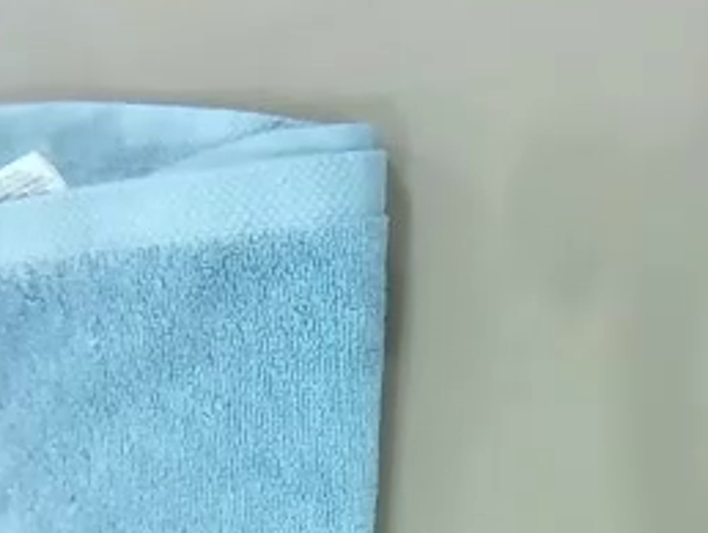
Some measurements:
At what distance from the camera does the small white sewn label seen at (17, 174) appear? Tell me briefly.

Its depth is about 33.3 centimeters.

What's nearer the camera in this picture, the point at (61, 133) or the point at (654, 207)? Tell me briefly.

The point at (654, 207) is closest.

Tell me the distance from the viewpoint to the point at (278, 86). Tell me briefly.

The depth is 30.9 centimeters.

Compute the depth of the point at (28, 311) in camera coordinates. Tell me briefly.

It's 32.8 centimeters away.

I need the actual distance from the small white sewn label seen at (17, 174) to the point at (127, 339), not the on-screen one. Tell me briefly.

They're about 7.2 centimeters apart.

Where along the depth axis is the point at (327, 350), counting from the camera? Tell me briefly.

The point at (327, 350) sits about 29.5 centimeters away.

